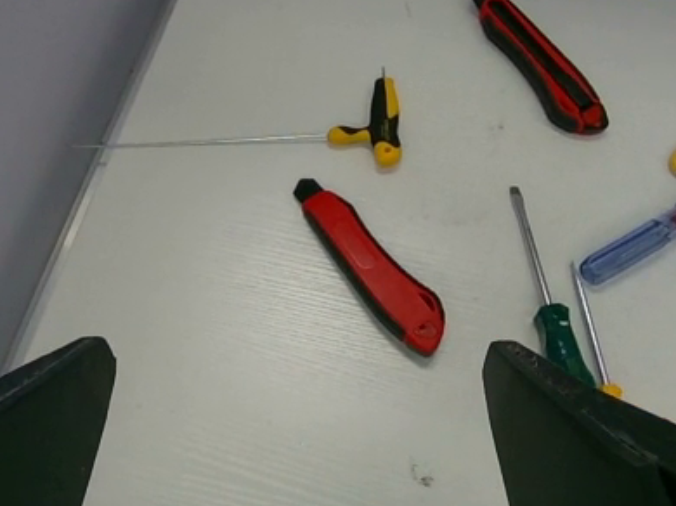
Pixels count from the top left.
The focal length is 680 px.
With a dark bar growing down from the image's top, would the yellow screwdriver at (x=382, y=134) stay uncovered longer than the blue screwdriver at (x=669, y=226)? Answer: no
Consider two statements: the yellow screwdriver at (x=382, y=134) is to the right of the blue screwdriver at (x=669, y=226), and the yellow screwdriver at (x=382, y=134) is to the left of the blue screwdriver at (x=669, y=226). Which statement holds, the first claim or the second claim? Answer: the second claim
